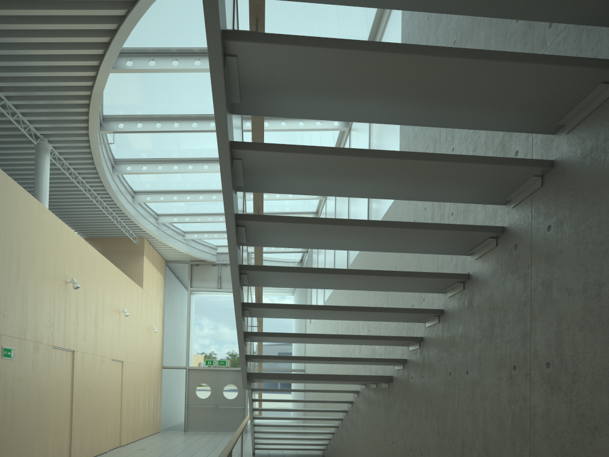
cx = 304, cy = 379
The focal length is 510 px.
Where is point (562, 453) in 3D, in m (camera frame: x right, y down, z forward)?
(1.16, 0.33, 2.26)

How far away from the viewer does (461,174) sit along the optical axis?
2473 millimetres

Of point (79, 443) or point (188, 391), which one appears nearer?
point (79, 443)

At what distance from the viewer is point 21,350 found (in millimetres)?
6982

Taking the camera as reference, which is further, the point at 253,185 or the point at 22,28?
the point at 22,28

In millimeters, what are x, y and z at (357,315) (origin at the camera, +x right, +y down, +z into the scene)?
(419, -504, 3973)

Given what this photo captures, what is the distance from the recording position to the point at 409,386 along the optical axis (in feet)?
15.3

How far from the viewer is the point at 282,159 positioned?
7.74 feet

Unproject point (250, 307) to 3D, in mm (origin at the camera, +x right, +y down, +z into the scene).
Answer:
(-395, -532, 3712)

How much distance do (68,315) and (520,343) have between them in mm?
7951

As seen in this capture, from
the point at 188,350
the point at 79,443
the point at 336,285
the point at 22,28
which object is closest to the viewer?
the point at 336,285

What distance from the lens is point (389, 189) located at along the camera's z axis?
268cm

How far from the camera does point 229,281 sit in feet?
55.8

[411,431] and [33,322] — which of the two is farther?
[33,322]

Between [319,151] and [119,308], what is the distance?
33.8ft

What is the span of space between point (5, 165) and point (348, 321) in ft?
21.8

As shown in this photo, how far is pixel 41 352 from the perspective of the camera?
7613mm

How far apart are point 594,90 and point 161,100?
24.6 feet

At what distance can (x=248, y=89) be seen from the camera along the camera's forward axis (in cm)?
208

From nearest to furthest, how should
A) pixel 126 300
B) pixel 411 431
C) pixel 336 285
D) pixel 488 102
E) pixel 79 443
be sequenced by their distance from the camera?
pixel 488 102, pixel 336 285, pixel 411 431, pixel 79 443, pixel 126 300

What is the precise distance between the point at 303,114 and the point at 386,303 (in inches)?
139

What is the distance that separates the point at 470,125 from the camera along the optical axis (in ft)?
7.63

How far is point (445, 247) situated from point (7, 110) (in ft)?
23.0
